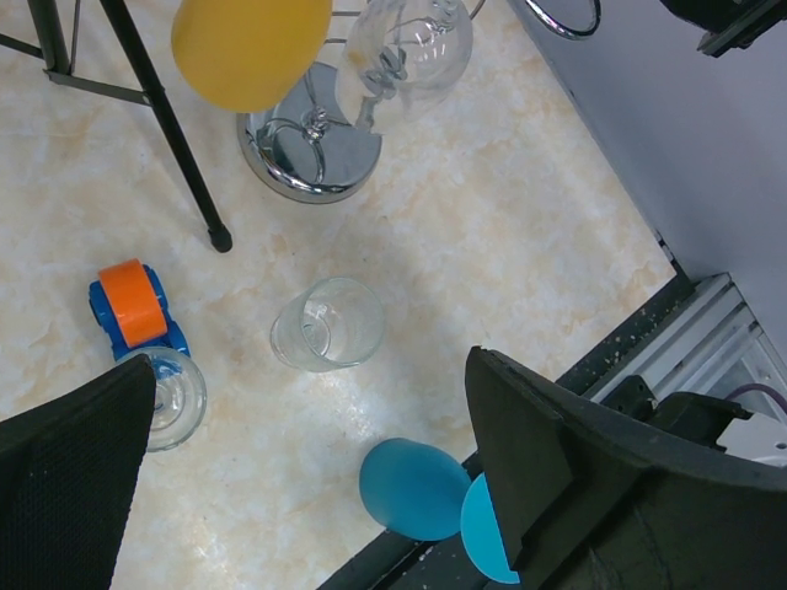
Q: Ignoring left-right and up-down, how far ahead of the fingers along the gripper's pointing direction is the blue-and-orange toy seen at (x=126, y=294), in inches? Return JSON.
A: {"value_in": 6.6}
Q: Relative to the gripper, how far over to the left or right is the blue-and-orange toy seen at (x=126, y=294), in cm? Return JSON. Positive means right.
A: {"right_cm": -13.9}
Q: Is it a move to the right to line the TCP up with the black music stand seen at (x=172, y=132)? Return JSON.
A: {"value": false}
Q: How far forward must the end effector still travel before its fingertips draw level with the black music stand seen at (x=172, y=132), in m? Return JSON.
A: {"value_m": 0.253}
